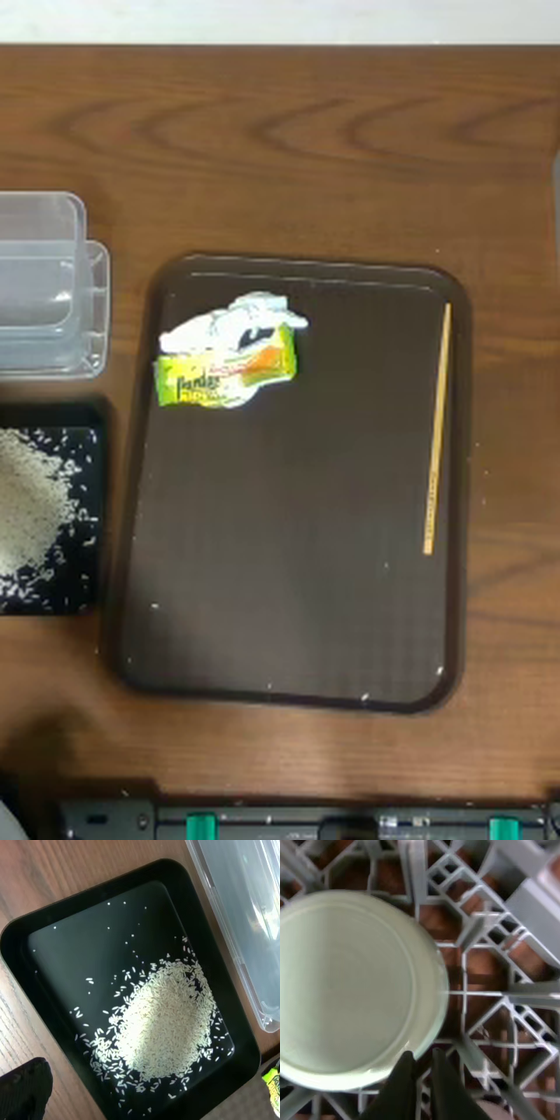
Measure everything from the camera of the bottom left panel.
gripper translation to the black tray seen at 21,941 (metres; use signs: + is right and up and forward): (-0.134, 0.001, 0.159)
